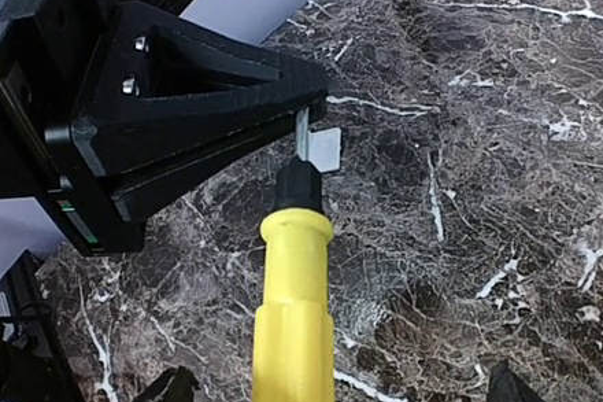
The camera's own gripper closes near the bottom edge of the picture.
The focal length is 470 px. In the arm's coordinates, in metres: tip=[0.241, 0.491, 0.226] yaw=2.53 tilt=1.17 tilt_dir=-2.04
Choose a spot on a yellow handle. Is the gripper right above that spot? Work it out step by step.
Yellow handle: pixel (293, 391)
Going straight down, the gripper lands at: (339, 397)
Error right in the image ≈ -0.009 m
Error up in the image ≈ 0.001 m
Image right, in the arm's axes = (cos(yaw), sin(yaw)) = (cos(2.53), sin(2.53)) = (-0.819, 0.574)
Image up, in the arm's axes = (-sin(yaw), cos(yaw)) = (-0.574, -0.819)
Move = error right · image right + error up · image up = -0.009 · (-0.819, 0.574) + 0.001 · (-0.574, -0.819) = (0.007, -0.006) m
Target = tip + move = (0.241, 0.491) + (0.007, -0.006) = (0.248, 0.485) m
Distance to move = √(0.007² + (-0.006)²) = 0.009 m
Lined up (within 0.02 m)? 0.009 < 0.02, so yes
